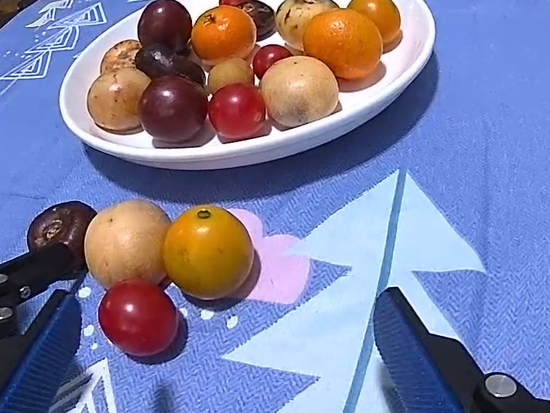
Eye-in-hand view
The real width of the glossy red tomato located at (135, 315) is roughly 3.2 centimeters.
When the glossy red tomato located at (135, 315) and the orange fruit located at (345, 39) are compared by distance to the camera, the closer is the glossy red tomato.
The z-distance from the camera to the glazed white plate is 20.8 centimeters.
